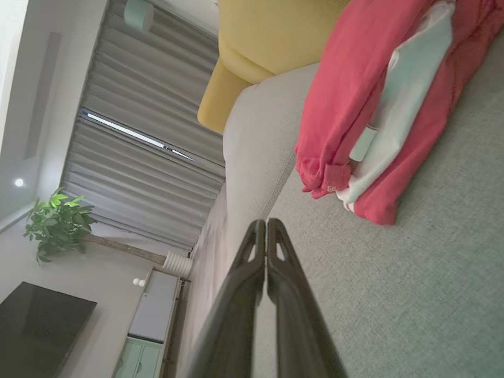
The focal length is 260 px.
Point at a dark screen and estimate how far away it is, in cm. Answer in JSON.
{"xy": [11, 330], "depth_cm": 202.7}
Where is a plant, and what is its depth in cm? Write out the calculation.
Pixel: (57, 222)
Edges: (24, 232), (89, 215)
Apparent size = sqrt((89 - 24)^2 + (232 - 215)^2) = 67 px
Physical size: about 71.3 cm
Depth = focal length * physical size / apparent size = 260 * 71.3 / 67 = 276.7 cm
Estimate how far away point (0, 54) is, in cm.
225.9
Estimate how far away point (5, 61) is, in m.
2.30
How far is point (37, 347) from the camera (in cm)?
202.0
